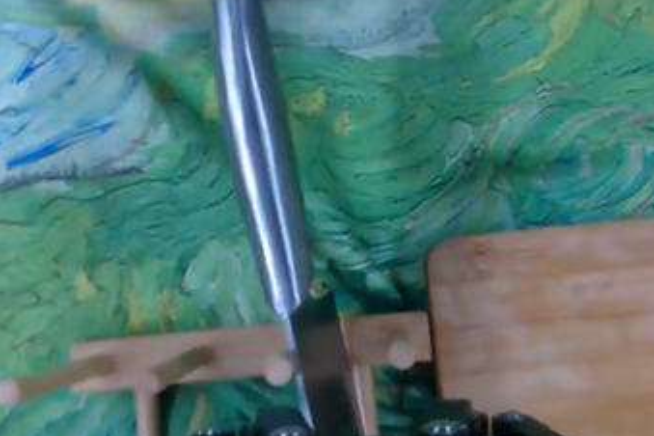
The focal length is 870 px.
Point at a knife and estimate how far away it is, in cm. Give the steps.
Location: (253, 110)
Edge pixels: (247, 225), (303, 211)
Size in the image = √((303 − 247)² + (225 − 211)²) = 58 px
Physical size ≈ 2.0 cm
Distance = focal length × physical size / size in the image = 870 × 2.0 / 58 = 30.0 cm
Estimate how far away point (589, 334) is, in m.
0.381
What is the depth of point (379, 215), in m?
0.401
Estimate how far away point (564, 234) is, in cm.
38.5
